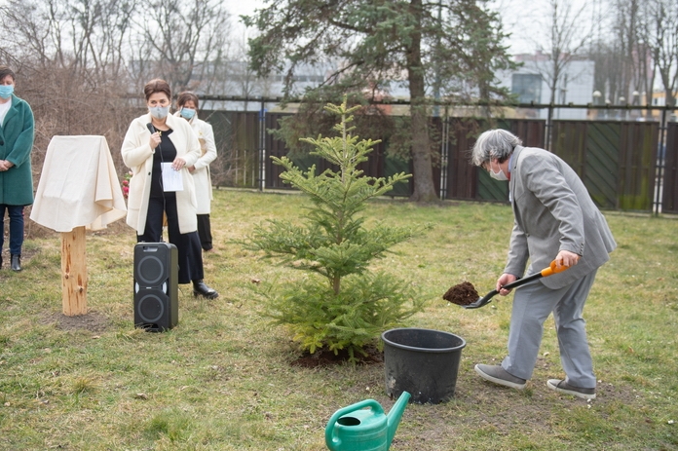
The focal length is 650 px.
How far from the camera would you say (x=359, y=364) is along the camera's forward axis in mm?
4881

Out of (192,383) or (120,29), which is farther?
(120,29)

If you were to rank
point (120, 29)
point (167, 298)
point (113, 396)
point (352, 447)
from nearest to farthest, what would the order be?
point (352, 447), point (113, 396), point (167, 298), point (120, 29)

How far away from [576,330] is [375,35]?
1019 centimetres

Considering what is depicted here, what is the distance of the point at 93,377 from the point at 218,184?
42.6 feet

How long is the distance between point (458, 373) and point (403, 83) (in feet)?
36.8

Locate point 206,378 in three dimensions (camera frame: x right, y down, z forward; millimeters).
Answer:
(-926, 1065, 4545)

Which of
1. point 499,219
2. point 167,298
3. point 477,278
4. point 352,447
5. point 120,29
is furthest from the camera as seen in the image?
point 120,29

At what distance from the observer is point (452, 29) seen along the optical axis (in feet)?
46.0

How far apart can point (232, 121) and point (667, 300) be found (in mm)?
12261

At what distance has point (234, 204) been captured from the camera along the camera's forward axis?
46.0ft

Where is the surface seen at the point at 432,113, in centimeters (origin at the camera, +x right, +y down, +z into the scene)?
(208, -250, 1463)

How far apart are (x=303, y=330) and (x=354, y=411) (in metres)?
1.54

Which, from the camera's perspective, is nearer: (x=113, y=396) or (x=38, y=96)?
(x=113, y=396)

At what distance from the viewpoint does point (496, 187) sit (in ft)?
51.2

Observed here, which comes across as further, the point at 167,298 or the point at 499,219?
the point at 499,219

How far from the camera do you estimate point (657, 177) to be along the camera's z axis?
574 inches

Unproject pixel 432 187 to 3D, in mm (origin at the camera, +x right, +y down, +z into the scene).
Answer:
(2193, -896, 15462)

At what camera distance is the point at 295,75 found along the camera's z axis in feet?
51.7

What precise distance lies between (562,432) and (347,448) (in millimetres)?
1503

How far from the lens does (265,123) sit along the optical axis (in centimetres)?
1678

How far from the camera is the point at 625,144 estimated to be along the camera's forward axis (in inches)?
579

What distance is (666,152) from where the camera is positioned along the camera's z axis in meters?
14.3
